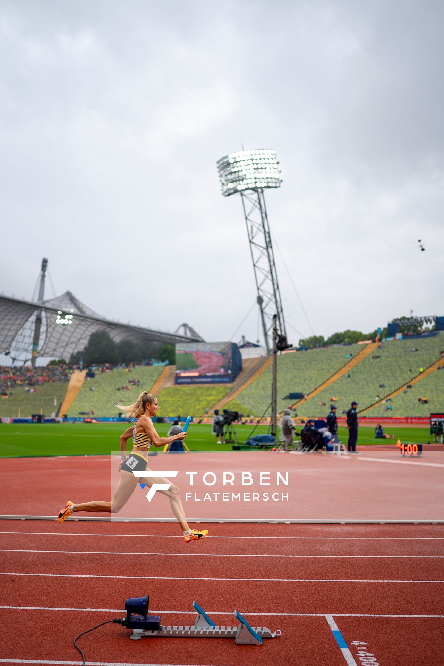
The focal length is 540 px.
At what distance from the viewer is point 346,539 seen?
7105mm

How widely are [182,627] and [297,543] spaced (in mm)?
3224

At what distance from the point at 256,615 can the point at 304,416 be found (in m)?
51.2

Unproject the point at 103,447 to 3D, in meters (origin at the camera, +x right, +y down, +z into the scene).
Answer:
(-5.35, 5.18, 24.17)

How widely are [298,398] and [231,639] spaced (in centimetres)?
5762

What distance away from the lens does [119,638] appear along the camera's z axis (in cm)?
405

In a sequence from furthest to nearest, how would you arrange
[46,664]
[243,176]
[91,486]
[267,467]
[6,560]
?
[243,176], [267,467], [91,486], [6,560], [46,664]

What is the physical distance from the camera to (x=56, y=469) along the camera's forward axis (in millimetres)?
15578

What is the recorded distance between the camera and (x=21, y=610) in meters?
4.46

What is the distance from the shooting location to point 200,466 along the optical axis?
51.9 feet

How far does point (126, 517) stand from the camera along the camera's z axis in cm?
861

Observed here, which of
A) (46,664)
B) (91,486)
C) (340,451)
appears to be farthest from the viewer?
(340,451)

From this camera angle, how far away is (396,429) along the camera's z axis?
39688mm

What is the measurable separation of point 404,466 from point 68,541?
12.0 metres

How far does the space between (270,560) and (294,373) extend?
206 feet

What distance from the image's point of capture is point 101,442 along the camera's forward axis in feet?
89.1

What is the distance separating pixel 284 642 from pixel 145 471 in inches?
97.4

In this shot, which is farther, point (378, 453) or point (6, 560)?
point (378, 453)

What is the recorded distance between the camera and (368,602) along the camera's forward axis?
4.71 meters

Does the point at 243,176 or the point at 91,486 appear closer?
the point at 91,486

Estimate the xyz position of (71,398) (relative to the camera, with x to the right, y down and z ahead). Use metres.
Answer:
(-21.37, 9.26, 76.25)

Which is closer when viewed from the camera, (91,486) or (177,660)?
(177,660)

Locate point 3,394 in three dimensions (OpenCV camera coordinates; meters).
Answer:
(-30.64, 8.58, 75.00)
